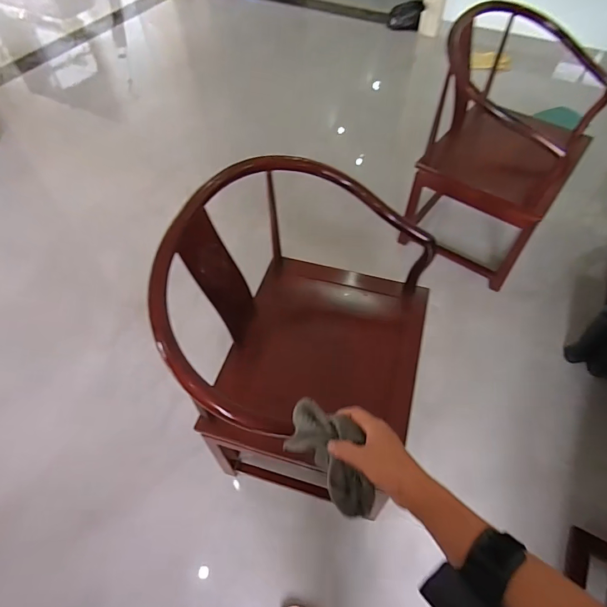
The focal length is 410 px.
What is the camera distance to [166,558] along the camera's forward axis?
124.9 centimetres

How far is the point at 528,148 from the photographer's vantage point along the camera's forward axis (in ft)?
4.455

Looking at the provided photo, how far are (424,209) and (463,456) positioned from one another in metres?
1.150

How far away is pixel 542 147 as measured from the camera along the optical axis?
1.301m

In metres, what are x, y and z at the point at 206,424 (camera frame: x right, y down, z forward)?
(-0.235, 0.293, 0.983)

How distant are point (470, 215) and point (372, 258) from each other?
0.520m

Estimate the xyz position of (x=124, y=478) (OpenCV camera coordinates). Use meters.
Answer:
(-0.597, 0.584, 1.350)

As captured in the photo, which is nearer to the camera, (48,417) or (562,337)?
(48,417)

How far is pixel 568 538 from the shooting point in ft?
4.096

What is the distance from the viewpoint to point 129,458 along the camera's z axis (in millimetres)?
1366

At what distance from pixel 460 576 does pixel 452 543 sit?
3.5 cm

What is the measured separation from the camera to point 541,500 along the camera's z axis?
1.333 metres

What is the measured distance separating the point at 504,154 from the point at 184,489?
1.592 metres

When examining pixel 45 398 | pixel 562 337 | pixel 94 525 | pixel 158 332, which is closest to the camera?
pixel 158 332

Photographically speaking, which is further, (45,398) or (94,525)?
(45,398)

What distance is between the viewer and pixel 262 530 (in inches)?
49.33

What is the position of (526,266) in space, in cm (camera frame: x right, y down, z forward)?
(96.8, -16.1, 176.1)

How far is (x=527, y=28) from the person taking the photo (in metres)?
1.559

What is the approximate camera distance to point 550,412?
5.171ft

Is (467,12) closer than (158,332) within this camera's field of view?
No

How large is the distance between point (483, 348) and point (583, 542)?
2.405ft

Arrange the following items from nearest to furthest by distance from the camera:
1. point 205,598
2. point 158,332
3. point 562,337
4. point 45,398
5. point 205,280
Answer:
point 158,332 < point 205,280 < point 205,598 < point 45,398 < point 562,337

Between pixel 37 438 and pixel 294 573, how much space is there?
964 millimetres
